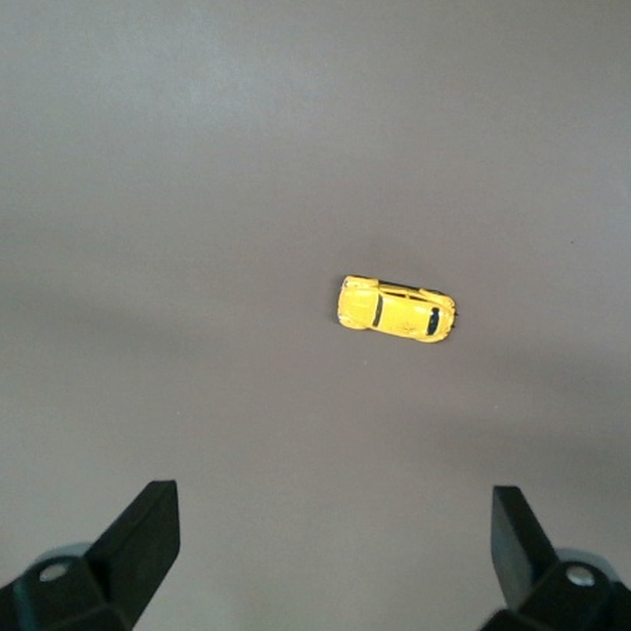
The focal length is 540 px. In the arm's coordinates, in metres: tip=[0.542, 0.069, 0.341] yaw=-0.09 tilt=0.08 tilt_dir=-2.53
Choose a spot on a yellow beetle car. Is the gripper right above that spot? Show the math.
Yellow beetle car: at (396, 309)
Spot straight below the gripper: (380, 311)
Error right in the image ≈ 0.015 m
Error up in the image ≈ 0.001 m
Image right, in the arm's axes = (cos(yaw), sin(yaw)) = (cos(-0.09), sin(-0.09)) = (0.996, -0.090)
Image up, in the arm's axes = (-sin(yaw), cos(yaw)) = (0.090, 0.996)
Move = error right × image right + error up × image up = 0.015 × (0.996, -0.090) + 0.001 × (0.090, 0.996) = (0.015, 0.000) m
New position = tip + move = (0.542, 0.069) + (0.015, 0.000) = (0.557, 0.069) m
Length of the move = √(0.015² + 0.000²) = 0.015 m
Lined up (within 0.02 m)? 0.015 < 0.02, so yes
